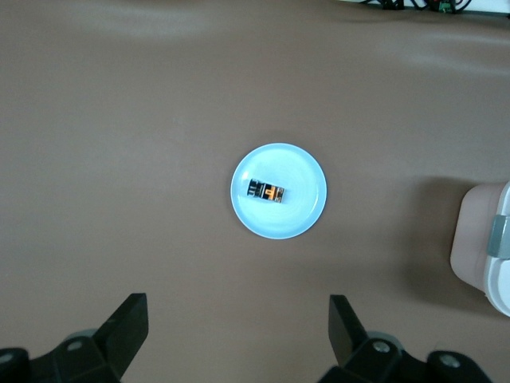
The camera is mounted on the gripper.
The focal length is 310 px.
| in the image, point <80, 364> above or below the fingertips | below |
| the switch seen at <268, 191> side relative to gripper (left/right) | right |
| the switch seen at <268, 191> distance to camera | 0.583 m |
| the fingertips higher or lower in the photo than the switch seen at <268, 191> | lower |
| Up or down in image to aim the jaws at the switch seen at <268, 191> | up |
